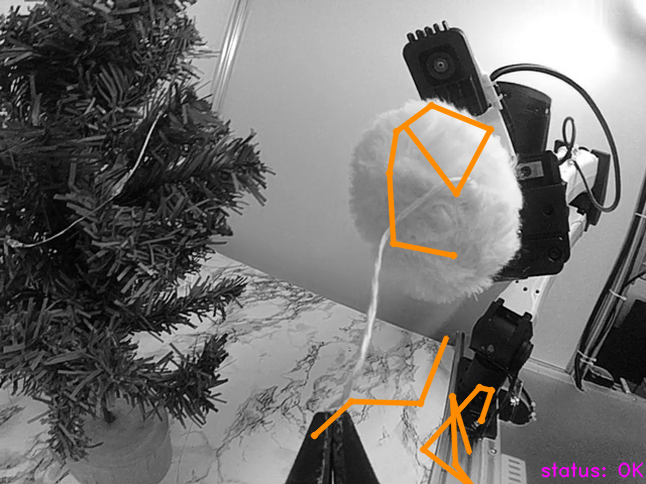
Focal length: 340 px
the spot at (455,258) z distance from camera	9cm
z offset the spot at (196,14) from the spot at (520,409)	20cm
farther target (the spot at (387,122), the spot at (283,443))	the spot at (283,443)
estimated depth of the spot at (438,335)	68cm
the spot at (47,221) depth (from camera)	12cm
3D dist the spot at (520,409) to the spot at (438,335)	26cm
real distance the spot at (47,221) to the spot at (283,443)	30cm
